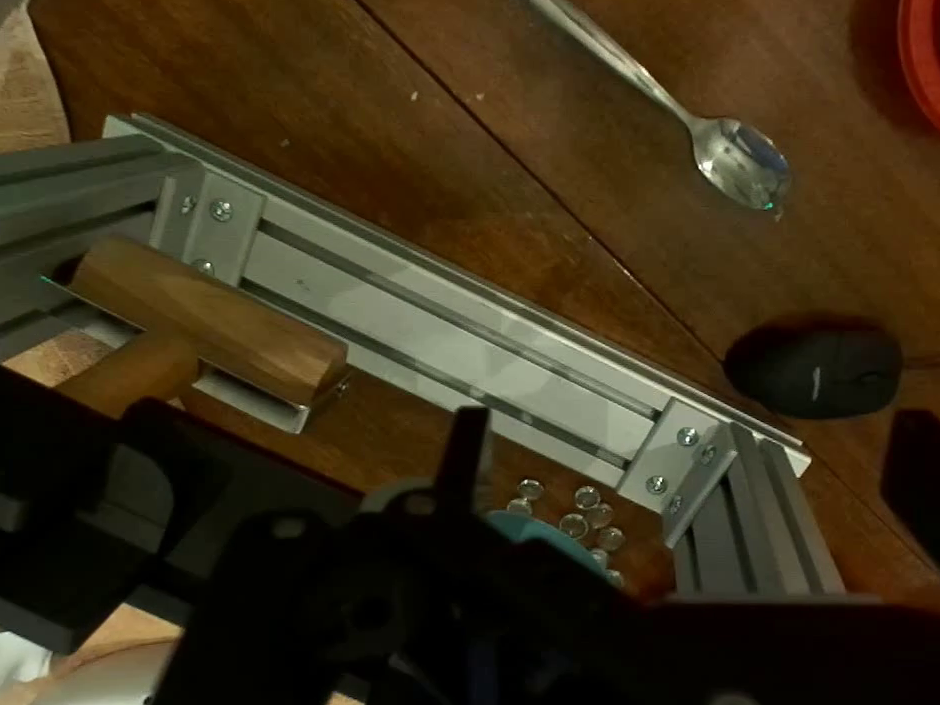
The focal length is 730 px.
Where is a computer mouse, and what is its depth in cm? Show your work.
Position in the image: (818, 371)
Edges: (725, 372), (900, 372)
Span in the image = 900 - 725 = 175 px
Actual span: about 10.8 cm
Depth = focal length * actual span / span in the image = 730 * 10.8 / 175 = 45.1 cm
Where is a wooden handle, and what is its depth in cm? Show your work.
Position in the image: (267, 348)
Edges: (85, 257), (334, 383)
Span in the image = sqrt((334 - 85)^2 + (383 - 257)^2) = 279 px
Actual span: about 11.7 cm
Depth = focal length * actual span / span in the image = 730 * 11.7 / 279 = 30.6 cm
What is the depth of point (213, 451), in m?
0.23
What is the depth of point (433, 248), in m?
0.48
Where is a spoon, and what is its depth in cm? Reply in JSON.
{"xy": [743, 166], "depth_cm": 42.9}
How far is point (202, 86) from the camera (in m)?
0.45
